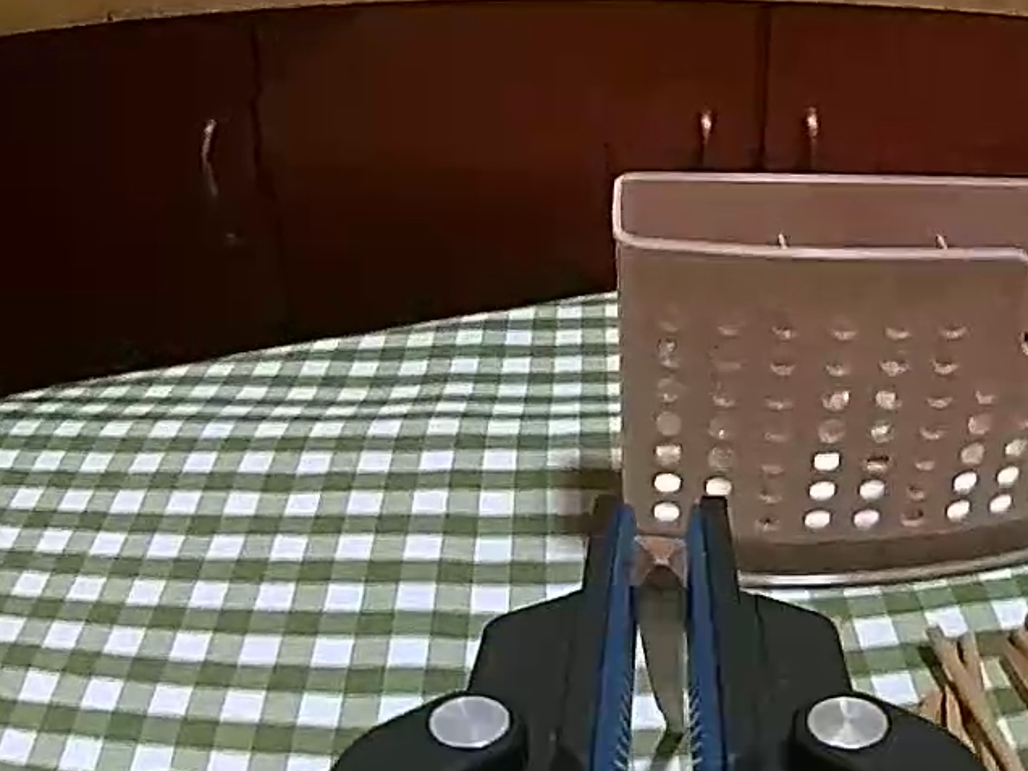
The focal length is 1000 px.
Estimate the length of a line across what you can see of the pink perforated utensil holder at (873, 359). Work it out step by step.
True size ≈ 15.5 cm
Opposite edges: (861, 576), (865, 177)
Size in the image = √((865 - 861)² + (576 - 177)²) = 399 px
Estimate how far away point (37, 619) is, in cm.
33.1
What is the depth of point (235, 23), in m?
0.64
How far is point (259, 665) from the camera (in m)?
0.33
